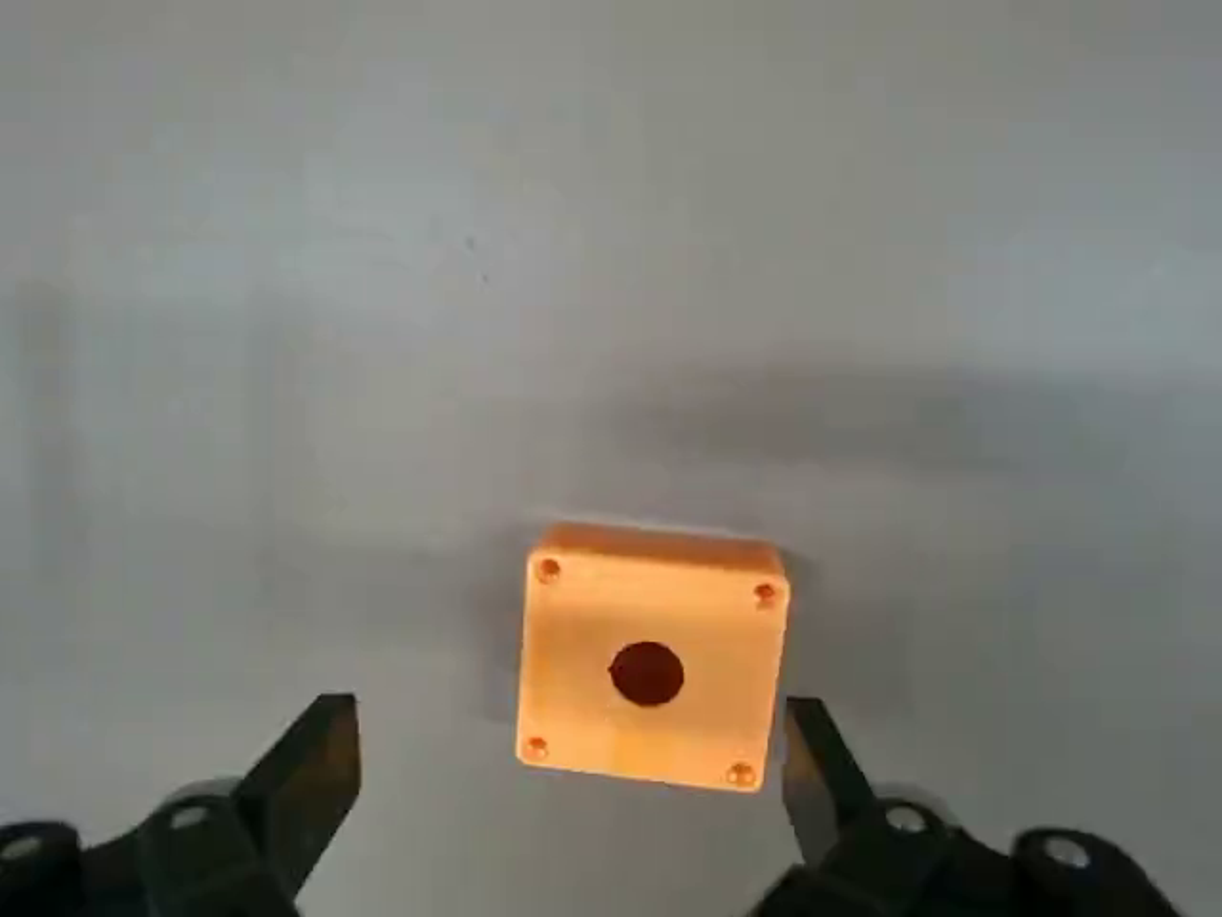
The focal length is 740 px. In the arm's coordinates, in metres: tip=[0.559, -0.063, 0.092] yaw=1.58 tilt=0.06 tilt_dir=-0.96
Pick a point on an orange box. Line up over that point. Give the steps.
Orange box: pixel (655, 629)
Where the gripper would land: (600, 605)
Error right in the picture ~ 0.017 m
Error up in the picture ~ -0.007 m
Picture right, in the arm's axes = (cos(yaw), sin(yaw)) = (cos(1.58), sin(1.58)) = (-0.009, 1.000)
Picture up, in the arm's axes = (-sin(yaw), cos(yaw)) = (-1.000, -0.009)
Move = error right * picture right + error up * picture up = 0.017 * (-0.009, 1.000) + (-0.007) * (-1.000, -0.009) = (0.007, 0.017) m
Goal = tip + move = (0.559, -0.063) + (0.007, 0.017) = (0.566, -0.046) m
Length of the move = sqrt(0.007**2 + 0.017**2) = 0.018 m
Lined up before moving (within 0.02 m)? 0.018 < 0.02, so yes
